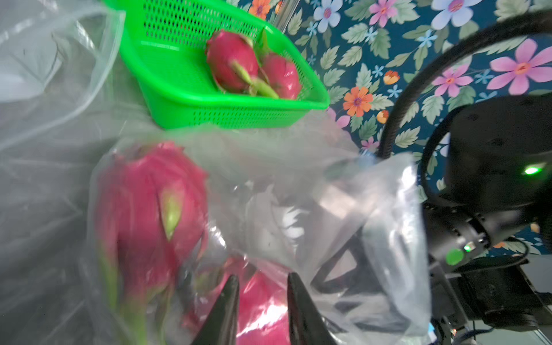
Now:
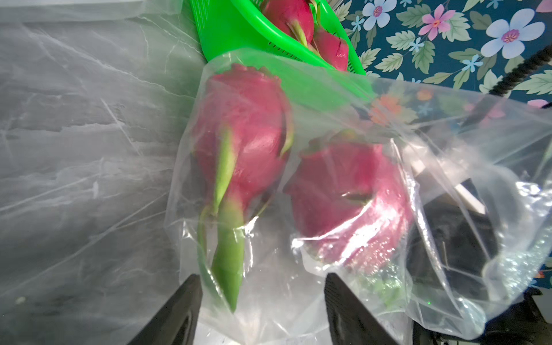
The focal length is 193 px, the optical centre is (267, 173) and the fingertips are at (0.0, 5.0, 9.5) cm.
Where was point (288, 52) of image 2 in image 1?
[215, 107]
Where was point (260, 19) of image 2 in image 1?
[178, 91]
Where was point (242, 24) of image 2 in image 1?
[168, 96]
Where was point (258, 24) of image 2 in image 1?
[176, 96]
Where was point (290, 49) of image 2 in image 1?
[215, 104]
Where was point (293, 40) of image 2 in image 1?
[217, 95]
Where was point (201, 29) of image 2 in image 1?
[146, 99]
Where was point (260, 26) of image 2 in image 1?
[178, 97]
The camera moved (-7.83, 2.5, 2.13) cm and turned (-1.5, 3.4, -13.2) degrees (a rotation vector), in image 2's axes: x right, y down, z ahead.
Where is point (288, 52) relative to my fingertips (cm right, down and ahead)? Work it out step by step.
In image 1: (215, 107)
Lens distortion: small
With the camera's turn undone = (215, 107) rotated by (1.5, -3.4, 13.2) degrees = (220, 88)
Parallax in x = 220 − 288 = -68 px
Pixels from centre = 220 − 267 = -47 px
Depth = (focal length × move right − pixels from centre × move ahead) / parallax = (193 × (-7.83) − (-47) × 2.13) / (-68) = (-1511.19 − (-100.11)) / (-68) = -1411.08 / (-68) = 20.8 cm
Right of the camera ≈ 2.3 cm
Down from the camera ≈ -12.3 cm
Offset = (right, down, depth) − fingertips = (2.3, -12.3, 20.8) − (0.0, 5.0, 9.5) = (2.3, -17.3, 11.3) cm
Would the fingertips close on that exact spot? no
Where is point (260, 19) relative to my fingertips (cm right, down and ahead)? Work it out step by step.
In image 1: (178, 91)
Lens distortion: small
With the camera's turn undone = (178, 91) rotated by (1.5, -3.4, 13.2) degrees = (185, 62)
Parallax in x = 185 − 260 = -75 px
Pixels from centre = 185 − 267 = -82 px
Depth = (focal length × move right − pixels from centre × move ahead) / parallax = (193 × (-7.83) − (-82) × 2.13) / (-75) = (-1511.19 − (-174.66)) / (-75) = -1336.53 / (-75) = 17.8 cm
Right of the camera ≈ -0.6 cm
Down from the camera ≈ -13.4 cm
Offset = (right, down, depth) − fingertips = (-0.6, -13.4, 17.8) − (0.0, 5.0, 9.5) = (-0.6, -18.4, 8.3) cm
Would the fingertips close on that exact spot? no
